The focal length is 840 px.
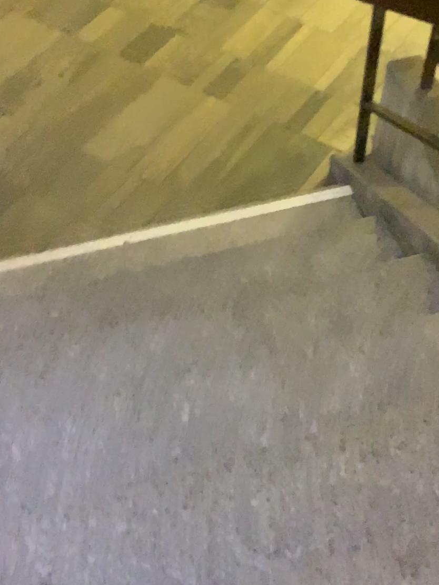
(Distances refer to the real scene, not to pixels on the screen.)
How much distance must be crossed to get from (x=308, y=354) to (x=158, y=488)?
0.61 m

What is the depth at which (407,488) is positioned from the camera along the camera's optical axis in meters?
1.80

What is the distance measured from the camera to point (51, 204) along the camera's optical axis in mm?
3390

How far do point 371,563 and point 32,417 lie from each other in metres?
1.00

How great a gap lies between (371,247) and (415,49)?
4.10 feet

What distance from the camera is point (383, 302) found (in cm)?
248

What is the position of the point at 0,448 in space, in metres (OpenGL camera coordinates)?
(-0.54, -0.38, -2.12)

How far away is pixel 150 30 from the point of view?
412 centimetres

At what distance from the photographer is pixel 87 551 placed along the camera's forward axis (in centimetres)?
178

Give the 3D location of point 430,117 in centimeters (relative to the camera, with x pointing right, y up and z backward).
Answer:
(78, 65, -303)

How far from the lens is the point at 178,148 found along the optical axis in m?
3.59

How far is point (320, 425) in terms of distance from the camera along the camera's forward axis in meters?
2.02

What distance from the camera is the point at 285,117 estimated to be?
12.1 feet

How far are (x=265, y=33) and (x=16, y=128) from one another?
1.31 meters

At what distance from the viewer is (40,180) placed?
3.49 metres

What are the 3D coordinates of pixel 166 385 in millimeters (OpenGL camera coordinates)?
(-142, -250, -2289)
